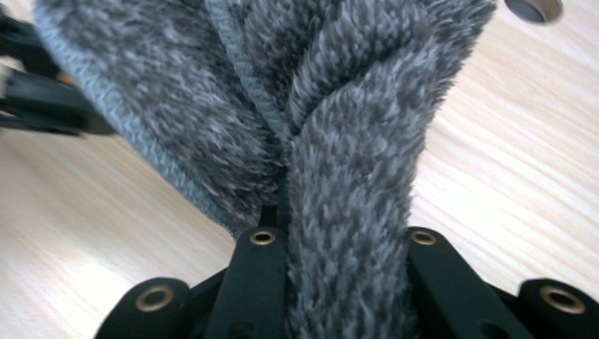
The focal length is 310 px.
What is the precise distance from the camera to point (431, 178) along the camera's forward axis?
19.6cm

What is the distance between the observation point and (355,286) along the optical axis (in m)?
0.06

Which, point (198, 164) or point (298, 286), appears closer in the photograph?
point (298, 286)

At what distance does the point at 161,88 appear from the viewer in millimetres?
90

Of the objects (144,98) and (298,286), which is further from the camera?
(144,98)

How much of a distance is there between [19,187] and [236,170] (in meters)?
0.16

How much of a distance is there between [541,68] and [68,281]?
1.129ft

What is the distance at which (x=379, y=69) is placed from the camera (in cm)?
7.7

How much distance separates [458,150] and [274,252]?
6.94 inches

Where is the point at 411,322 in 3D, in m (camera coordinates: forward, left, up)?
(0.063, -0.023, -0.032)

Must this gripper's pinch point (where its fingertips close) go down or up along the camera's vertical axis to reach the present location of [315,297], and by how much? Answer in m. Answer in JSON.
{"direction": "down", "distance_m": 0.020}

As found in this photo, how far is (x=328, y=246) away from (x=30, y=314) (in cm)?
18.0

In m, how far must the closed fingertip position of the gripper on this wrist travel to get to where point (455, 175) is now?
0.12

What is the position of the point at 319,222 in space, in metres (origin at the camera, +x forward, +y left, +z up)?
(0.070, -0.005, -0.012)

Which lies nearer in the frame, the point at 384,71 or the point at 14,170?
the point at 384,71

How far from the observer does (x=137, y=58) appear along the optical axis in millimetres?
86

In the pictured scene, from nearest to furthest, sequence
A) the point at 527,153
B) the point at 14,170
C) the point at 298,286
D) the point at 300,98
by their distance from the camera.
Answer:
1. the point at 298,286
2. the point at 300,98
3. the point at 14,170
4. the point at 527,153

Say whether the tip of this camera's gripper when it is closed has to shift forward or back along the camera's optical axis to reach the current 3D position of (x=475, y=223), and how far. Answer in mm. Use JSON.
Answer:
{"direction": "forward", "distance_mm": 75}

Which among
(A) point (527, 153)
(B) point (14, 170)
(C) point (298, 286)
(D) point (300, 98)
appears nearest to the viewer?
(C) point (298, 286)

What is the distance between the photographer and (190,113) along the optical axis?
9.3 centimetres

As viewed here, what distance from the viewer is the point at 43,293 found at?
0.529 feet

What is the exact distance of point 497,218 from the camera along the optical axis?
18.9 cm

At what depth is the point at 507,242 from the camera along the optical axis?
184mm

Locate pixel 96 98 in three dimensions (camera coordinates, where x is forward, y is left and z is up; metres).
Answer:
(0.084, 0.056, 0.020)

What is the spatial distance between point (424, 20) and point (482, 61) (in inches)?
7.68

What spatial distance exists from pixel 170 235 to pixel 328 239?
0.14 meters

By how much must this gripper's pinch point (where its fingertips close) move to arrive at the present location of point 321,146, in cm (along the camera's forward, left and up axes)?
(-3.5, 0.3, 1.2)
